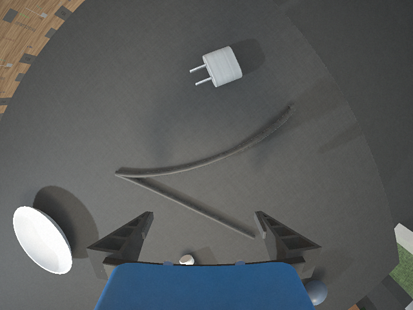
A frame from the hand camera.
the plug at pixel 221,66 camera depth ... 16 cm
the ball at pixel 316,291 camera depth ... 21 cm
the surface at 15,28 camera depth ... 27 cm
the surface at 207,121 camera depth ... 19 cm
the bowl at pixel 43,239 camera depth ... 21 cm
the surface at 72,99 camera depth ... 18 cm
